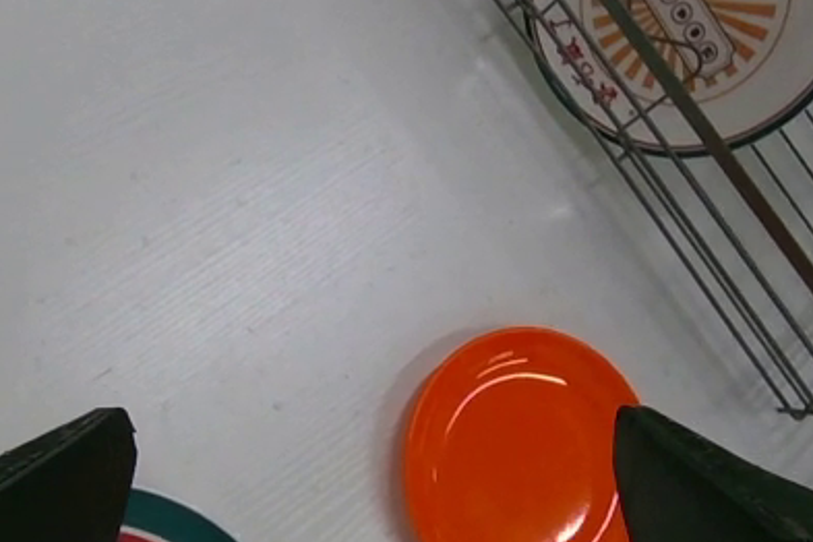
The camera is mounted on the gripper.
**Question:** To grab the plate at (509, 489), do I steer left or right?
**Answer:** right

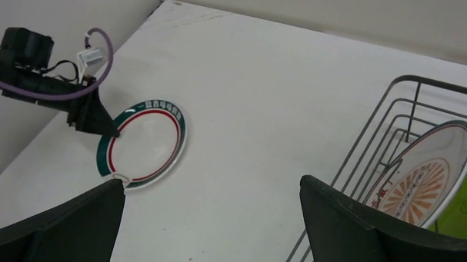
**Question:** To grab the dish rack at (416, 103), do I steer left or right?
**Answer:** right

